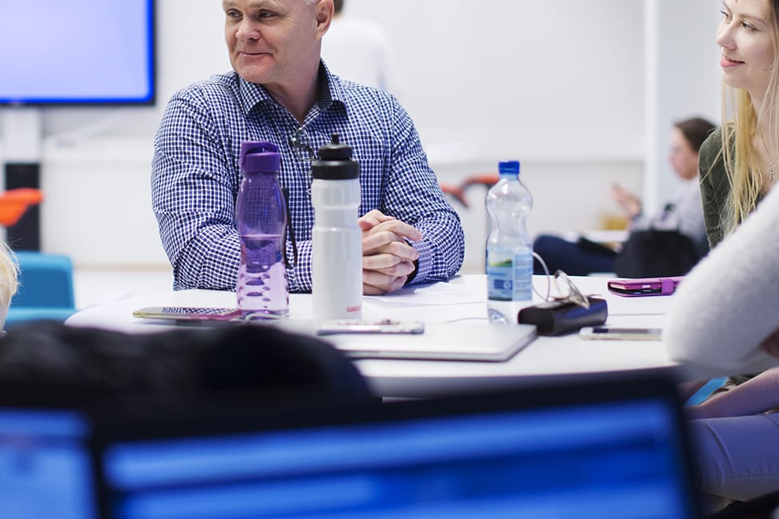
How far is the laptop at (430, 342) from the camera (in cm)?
155.2
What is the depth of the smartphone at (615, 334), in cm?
165.1
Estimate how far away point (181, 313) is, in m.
1.818
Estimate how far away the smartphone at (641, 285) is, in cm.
206.1
